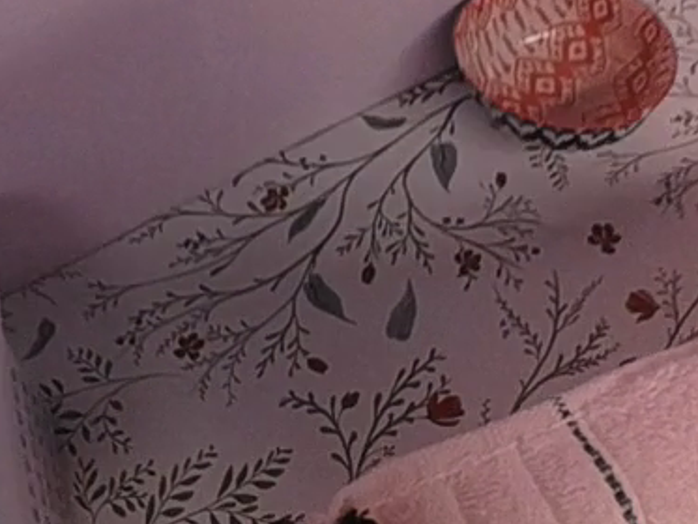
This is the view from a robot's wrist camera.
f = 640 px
Need the farther of the spot at pixel <442, 4> and the spot at pixel <620, 423> from the camera.
The spot at pixel <442, 4>
distance from camera to the spot at pixel <341, 345>? I need it in cm. Roughly is fine.
30 cm
Estimate the depth separation of the spot at pixel <240, 427> relative to the spot at pixel <620, 519>. I need it in cm. Roughly is fine.
12 cm
